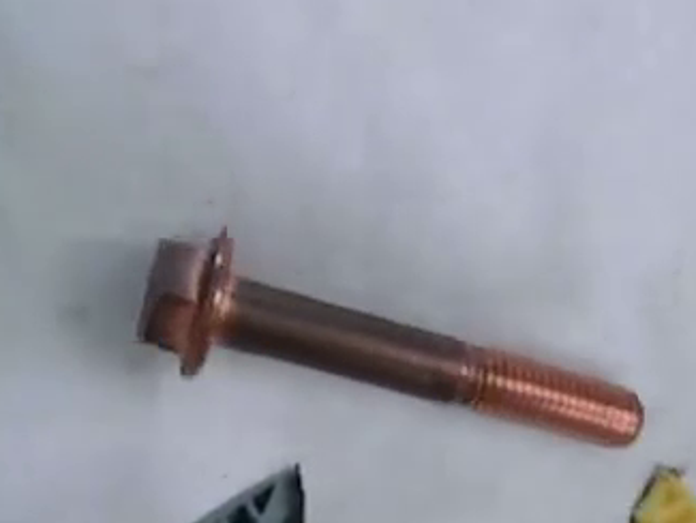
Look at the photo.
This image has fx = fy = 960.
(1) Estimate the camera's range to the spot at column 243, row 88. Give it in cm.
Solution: about 15.1 centimetres
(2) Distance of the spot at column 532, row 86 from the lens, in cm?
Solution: about 15.8 centimetres
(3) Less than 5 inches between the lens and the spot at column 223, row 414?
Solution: no
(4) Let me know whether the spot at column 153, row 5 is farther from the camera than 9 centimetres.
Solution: yes
